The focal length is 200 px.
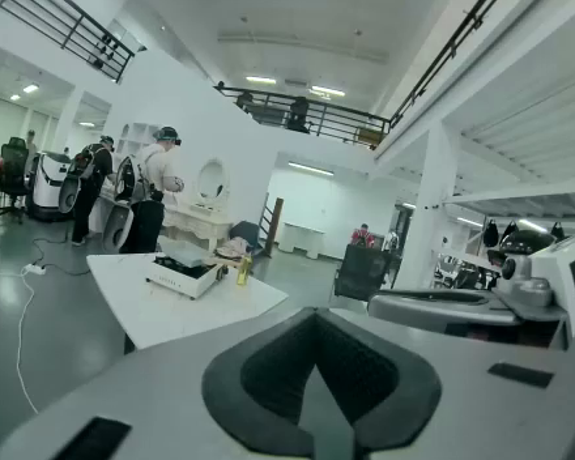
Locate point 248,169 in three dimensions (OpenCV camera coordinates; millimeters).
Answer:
(-574, -883, 2799)

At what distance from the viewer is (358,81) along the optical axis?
5.766 m

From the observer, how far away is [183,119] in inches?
113.68

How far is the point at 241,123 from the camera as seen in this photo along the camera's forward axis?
2775 mm

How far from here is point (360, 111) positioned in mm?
3985

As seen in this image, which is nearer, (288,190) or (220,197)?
(220,197)

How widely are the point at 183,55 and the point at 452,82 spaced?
772.6cm

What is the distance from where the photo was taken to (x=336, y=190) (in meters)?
5.143

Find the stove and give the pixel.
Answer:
[187,272]

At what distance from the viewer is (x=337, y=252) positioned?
5183 mm

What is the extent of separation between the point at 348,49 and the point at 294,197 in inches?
194.50

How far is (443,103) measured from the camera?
4.446 ft

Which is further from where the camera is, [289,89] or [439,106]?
[289,89]

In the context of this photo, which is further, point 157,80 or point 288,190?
point 288,190

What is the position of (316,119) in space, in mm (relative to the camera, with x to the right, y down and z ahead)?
(697, -2759, 4445)

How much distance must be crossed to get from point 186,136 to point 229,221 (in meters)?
1.641

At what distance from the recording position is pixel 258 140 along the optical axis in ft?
9.086

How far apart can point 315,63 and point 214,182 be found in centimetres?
611.1
